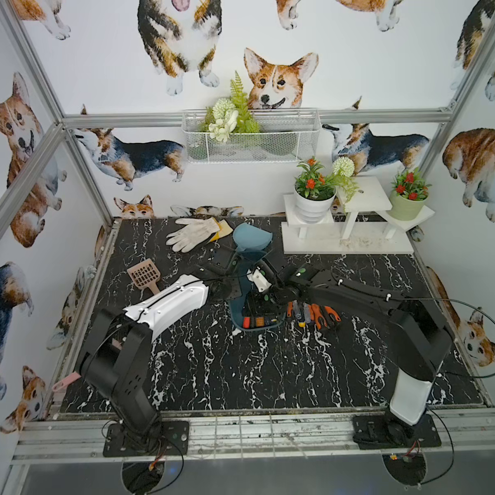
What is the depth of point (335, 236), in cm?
115.4
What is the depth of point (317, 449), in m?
0.743
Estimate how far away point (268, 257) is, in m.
0.713
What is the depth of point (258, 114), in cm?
94.2
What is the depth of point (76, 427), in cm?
78.6
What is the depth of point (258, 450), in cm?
74.2
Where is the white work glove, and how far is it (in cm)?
(194, 232), 117.0 cm
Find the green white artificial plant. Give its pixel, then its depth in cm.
(225, 116), 81.1 cm
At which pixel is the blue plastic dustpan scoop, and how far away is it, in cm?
(246, 237), 117.8 cm
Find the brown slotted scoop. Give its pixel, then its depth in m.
(146, 274), 1.072 m
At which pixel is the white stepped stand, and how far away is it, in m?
(361, 220), 1.239 m
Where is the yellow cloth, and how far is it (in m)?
(224, 229), 1.186 m
